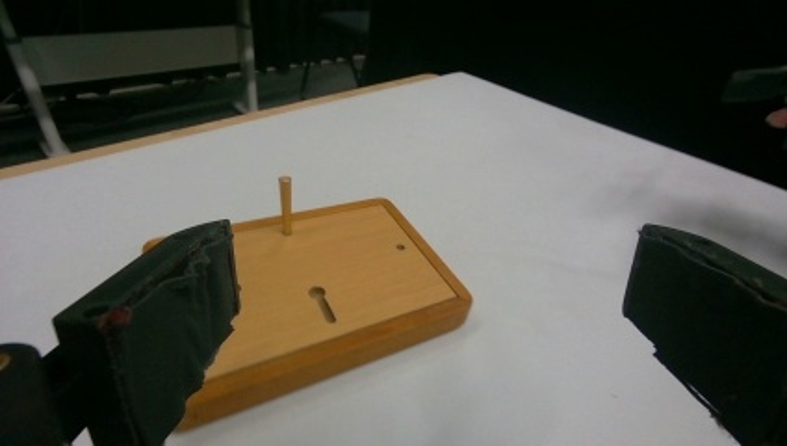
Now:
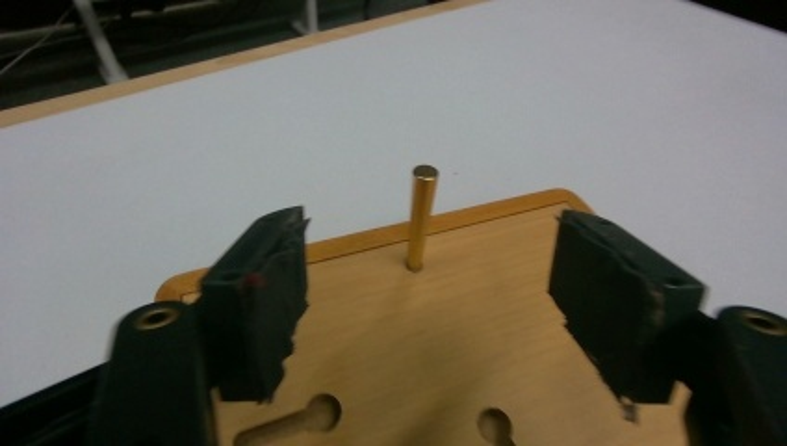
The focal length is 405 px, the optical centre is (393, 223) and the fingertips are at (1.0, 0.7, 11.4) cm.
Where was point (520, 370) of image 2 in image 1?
[339, 272]
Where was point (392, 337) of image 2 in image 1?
[270, 262]
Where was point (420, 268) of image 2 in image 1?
[290, 233]
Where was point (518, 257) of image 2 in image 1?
[350, 228]
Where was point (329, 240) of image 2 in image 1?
[241, 223]
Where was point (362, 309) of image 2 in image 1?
[255, 251]
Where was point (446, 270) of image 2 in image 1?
[307, 234]
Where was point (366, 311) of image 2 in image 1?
[257, 252]
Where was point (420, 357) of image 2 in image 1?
[284, 269]
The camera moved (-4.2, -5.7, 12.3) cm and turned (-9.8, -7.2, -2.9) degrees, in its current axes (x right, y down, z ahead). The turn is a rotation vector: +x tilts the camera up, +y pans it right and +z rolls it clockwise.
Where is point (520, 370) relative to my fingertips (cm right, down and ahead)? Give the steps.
Match in image 1: (339, 272)
Lens distortion: small
Without the rotation = (339, 272) rotated by (9.8, 7.2, 2.9) degrees = (390, 201)
Shift in y = 201 - 370 = -169 px
Pixels from centre = 201 - 223 = -22 px
Depth = (focal length * move down - pixels from centre * move ahead) / shift = (405 * (-5.7) - (-22) * 12.3) / (-169) = (-2308.5 - (-270.6)) / (-169) = -2037.9 / (-169) = 12.1 cm
Right of the camera = (x - centre x) * depth / focal length = (520 - 393) * 12.1 / 405 = 3.8 cm
Down from the camera = (y - centre y) * depth / focal length = (370 - 223) * 12.1 / 405 = 4.4 cm
From the fingertips = (right, down, depth) - fingertips = (3.8, 4.4, 12.1) - (1.0, 0.7, 11.4) = (2.8, 3.7, 0.7) cm
If I closed now, would that point be between the fingertips? no
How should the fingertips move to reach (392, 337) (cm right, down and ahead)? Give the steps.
Match in image 1: (270, 262)
Lens distortion: small
Without the rotation = (270, 262) rotated by (9.8, 7.2, 2.9) degrees = (324, 188)
Shift in y = 188 - 337 = -149 px
Pixels from centre = 188 - 223 = -35 px
Depth = (focal length * move down - pixels from centre * move ahead) / shift = (405 * (-5.7) - (-35) * 12.3) / (-149) = (-2308.5 - (-430.5)) / (-149) = -1878 / (-149) = 12.6 cm
Right of the camera = (x - centre x) * depth / focal length = (392 - 393) * 12.6 / 405 = 0.0 cm
Down from the camera = (y - centre y) * depth / focal length = (337 - 223) * 12.6 / 405 = 3.5 cm
From the fingertips = (right, down, depth) - fingertips = (0.0, 3.5, 12.6) - (1.0, 0.7, 11.4) = (-1.0, 2.8, 1.2) cm
If I closed now, would that point be between the fingertips? no
